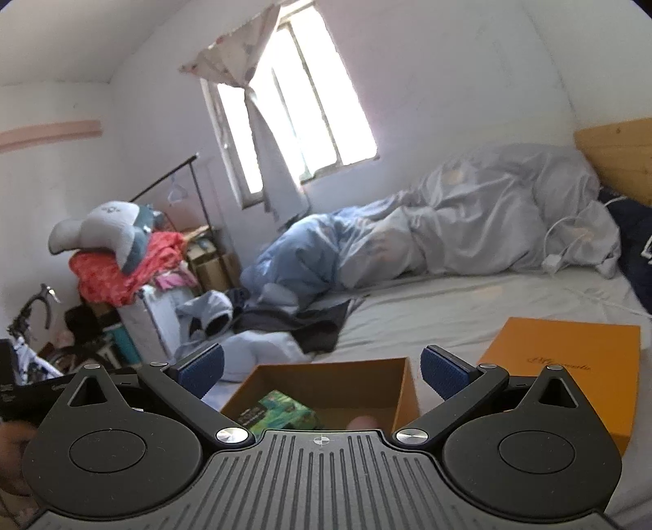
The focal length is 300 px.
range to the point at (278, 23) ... 1.246 metres.
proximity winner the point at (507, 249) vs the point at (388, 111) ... The point at (507, 249).
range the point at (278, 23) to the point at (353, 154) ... 0.900 metres.
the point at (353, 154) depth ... 1.490 metres.
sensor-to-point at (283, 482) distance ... 0.044 metres.
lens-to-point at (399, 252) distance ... 0.835 metres.
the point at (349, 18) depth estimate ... 1.155 metres.
